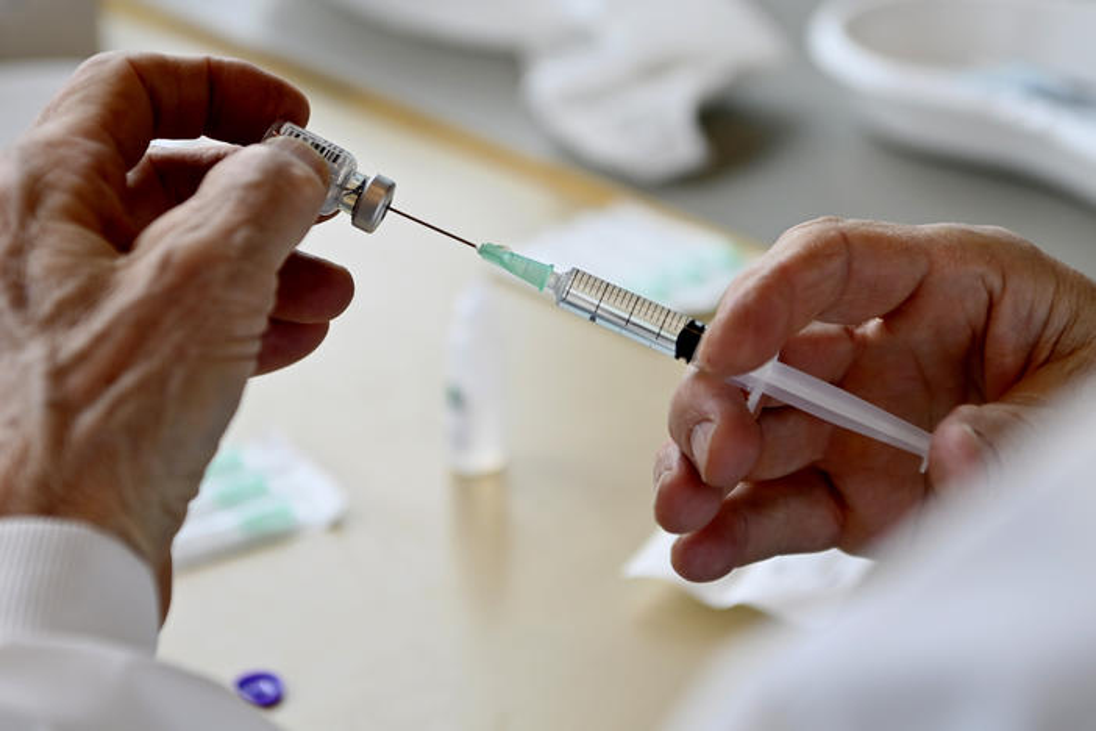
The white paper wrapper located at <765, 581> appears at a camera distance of 635 millimeters.
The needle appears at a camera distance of 545 millimeters.
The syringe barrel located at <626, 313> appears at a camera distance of 520 millimeters.
